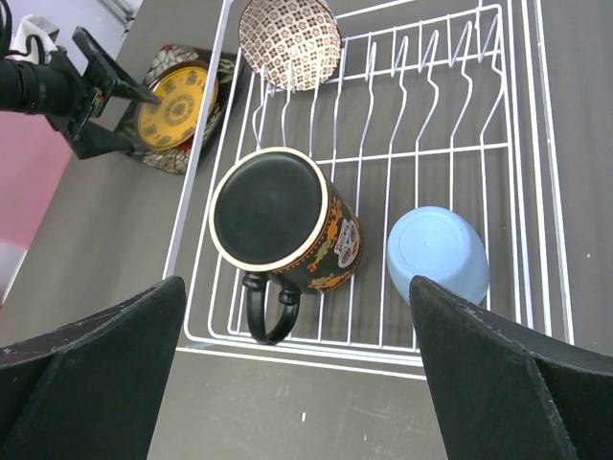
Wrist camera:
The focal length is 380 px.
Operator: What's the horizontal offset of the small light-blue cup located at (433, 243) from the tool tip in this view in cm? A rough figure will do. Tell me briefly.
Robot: It comes to 8 centimeters to the right.
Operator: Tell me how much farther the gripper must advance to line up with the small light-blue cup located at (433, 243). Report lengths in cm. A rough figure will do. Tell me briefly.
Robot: About 7 centimeters along the axis.
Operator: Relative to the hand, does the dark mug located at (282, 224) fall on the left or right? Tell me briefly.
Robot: Confirmed: left.
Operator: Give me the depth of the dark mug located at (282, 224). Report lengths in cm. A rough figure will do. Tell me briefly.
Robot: Approximately 28 centimeters.
